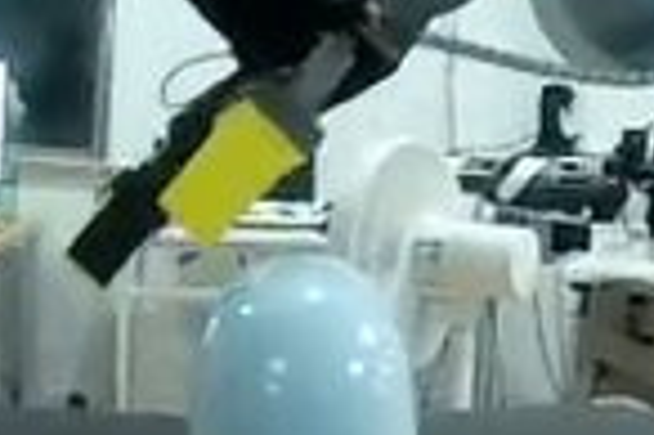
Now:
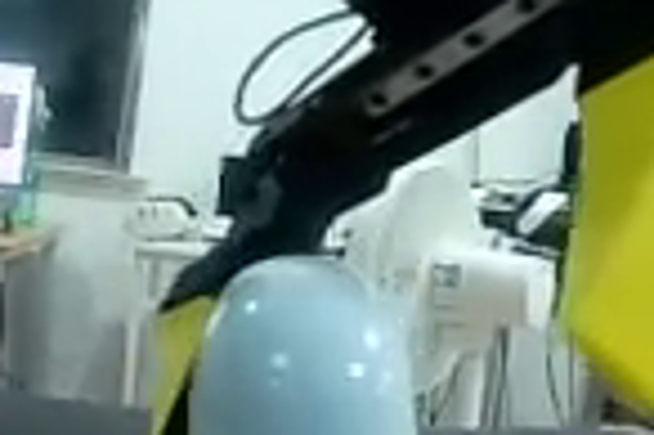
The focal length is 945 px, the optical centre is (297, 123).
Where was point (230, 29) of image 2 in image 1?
hidden
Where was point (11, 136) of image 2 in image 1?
out of view
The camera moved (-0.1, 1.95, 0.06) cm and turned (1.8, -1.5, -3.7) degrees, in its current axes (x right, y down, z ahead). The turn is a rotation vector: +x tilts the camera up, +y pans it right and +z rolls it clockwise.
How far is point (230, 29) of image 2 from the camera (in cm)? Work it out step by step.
Match in image 1: hidden, so can't triangulate
Estimated depth ≈ 279.5 cm
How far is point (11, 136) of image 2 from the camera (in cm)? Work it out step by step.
Match in image 1: out of view, so can't triangulate
Estimated depth ≈ 233.3 cm
